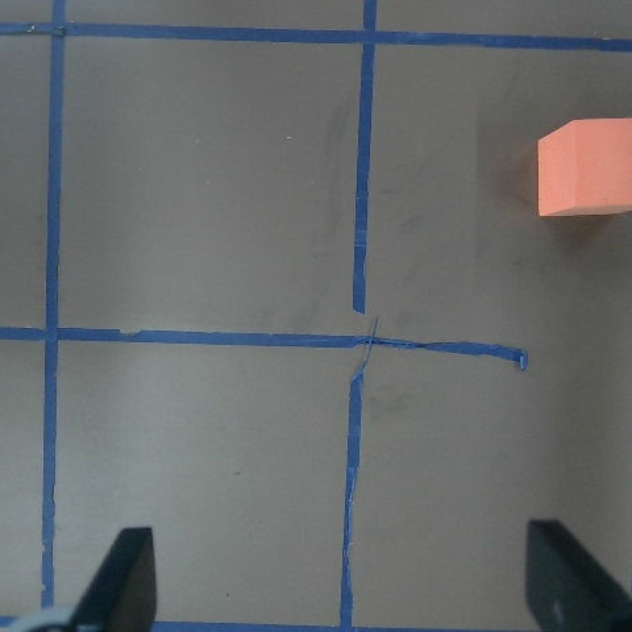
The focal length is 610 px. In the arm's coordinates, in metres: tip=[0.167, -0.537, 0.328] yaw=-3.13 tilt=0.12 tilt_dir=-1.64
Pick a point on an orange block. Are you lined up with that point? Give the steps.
Orange block: pixel (597, 163)
Spot straight below the gripper: (306, 395)
Offset right in the picture ≈ 0.206 m
Offset up in the picture ≈ 0.164 m
Picture right, in the arm's axes = (cos(yaw), sin(yaw)) = (cos(-3.13), sin(-3.13)) = (-1.000, -0.012)
Picture up, in the arm's axes = (-sin(yaw), cos(yaw)) = (0.012, -1.000)
Move = offset right * picture right + offset up * picture up = 0.206 * (-1.000, -0.012) + 0.164 * (0.012, -1.000) = (-0.204, -0.166) m
Goal = tip + move = (0.167, -0.537) + (-0.204, -0.166) = (-0.037, -0.703) m
Length of the move = sqrt((-0.204)^2 + (-0.166)^2) = 0.263 m
Lined up (within 0.02 m)? 0.263 >= 0.02, so no
